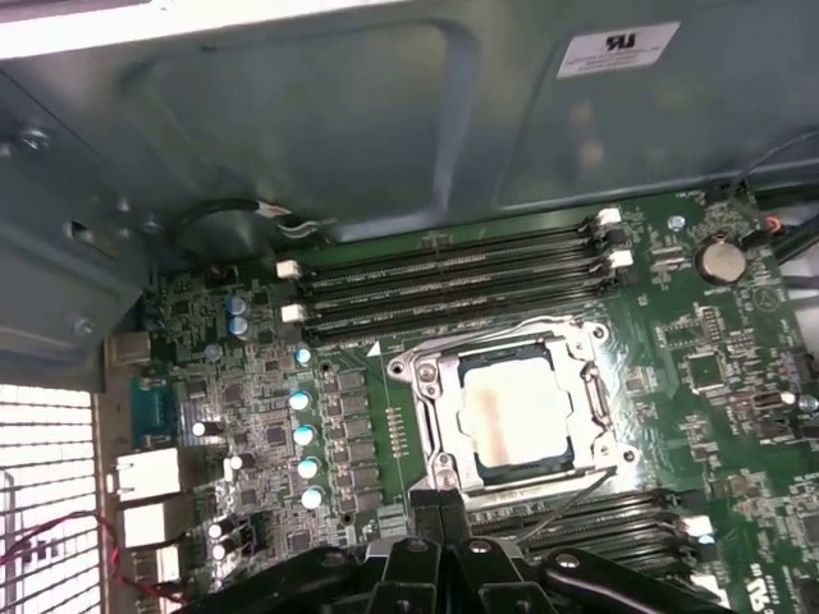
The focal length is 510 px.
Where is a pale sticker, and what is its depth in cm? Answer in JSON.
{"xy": [632, 47], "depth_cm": 14.1}
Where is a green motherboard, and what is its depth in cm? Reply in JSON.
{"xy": [269, 351], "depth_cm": 23.2}
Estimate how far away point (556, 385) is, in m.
0.223
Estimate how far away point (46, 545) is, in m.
0.156
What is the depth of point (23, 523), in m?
0.148
